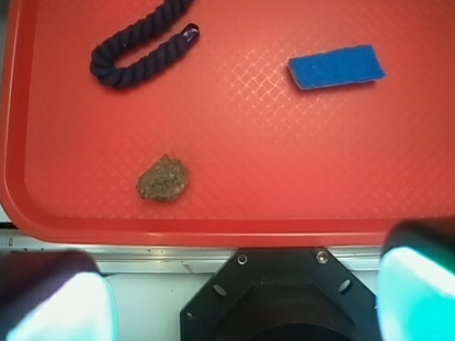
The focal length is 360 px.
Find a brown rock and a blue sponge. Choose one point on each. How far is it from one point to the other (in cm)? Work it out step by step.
Brown rock: pixel (163, 179), depth ≈ 26.8 cm
Blue sponge: pixel (337, 68), depth ≈ 28.8 cm
Offset in the image plane ≈ 15.8 cm
Depth offset = 28.8 − 26.8 = 2.0 cm
Distance = √(offset in the image plane² + depth offset²) = √(15.8² + 2.0²) = 15.9 cm
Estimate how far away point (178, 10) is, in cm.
29.6
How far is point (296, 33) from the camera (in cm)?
30.5
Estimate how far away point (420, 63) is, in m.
0.305
